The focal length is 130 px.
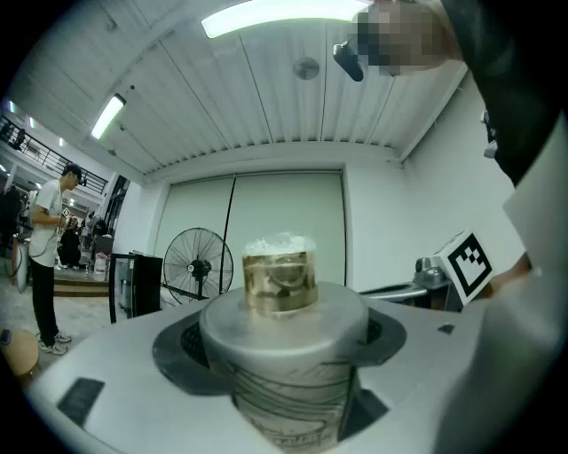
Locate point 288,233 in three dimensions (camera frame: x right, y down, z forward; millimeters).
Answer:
(60, 93, 1839)

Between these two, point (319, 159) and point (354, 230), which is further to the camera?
point (319, 159)

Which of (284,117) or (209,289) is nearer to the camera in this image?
(209,289)

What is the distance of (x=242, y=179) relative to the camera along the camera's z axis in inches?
87.98

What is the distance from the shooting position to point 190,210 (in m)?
2.288

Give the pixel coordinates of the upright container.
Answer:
(283,373)

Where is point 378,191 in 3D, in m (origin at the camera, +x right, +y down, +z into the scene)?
(1.321, -0.506, 1.632)

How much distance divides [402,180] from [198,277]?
296.3cm

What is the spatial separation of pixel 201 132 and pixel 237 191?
117.1 cm

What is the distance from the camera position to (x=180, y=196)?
2.448 metres

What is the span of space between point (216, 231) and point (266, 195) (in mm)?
1008

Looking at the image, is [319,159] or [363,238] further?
[319,159]

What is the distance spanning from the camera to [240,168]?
212.5 centimetres

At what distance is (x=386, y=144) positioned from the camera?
1654 millimetres

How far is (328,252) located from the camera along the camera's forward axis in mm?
1721

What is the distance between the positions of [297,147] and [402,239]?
1993 millimetres

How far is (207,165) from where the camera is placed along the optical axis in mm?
2126

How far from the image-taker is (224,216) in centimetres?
211.2
